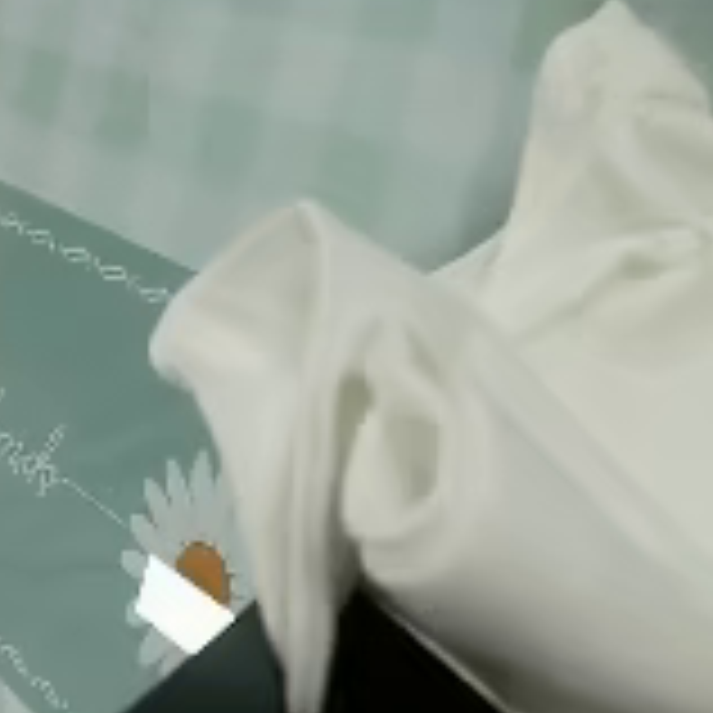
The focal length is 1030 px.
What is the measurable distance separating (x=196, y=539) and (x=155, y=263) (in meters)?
0.137

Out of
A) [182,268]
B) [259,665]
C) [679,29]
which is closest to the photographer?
[259,665]

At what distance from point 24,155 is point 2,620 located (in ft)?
0.890

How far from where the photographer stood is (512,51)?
1.250 ft

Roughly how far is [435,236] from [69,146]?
25.3cm

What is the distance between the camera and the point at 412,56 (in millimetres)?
412

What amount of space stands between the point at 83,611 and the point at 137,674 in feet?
0.174

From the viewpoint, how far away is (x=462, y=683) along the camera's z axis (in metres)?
0.145

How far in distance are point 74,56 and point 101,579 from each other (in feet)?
0.917

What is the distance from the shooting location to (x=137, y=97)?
52.0cm

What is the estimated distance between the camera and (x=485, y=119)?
389 mm

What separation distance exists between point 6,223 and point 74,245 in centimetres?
7.2

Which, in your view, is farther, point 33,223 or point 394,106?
point 33,223

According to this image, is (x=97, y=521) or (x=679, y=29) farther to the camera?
(x=97, y=521)

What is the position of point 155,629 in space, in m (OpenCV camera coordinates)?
(-0.099, 0.135, 0.502)

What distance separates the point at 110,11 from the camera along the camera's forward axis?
0.535 metres

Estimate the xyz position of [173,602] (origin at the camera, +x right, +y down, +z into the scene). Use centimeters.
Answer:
(-8.9, 12.0, 49.4)

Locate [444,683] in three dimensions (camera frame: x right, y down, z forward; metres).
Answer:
(0.012, 0.046, 0.144)

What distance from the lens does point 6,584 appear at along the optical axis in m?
0.591

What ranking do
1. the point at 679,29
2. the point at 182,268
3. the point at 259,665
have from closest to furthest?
the point at 259,665 → the point at 679,29 → the point at 182,268

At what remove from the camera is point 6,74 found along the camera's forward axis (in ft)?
1.976

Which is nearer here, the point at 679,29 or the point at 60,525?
the point at 679,29

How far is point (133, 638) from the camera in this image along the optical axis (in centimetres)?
51.4
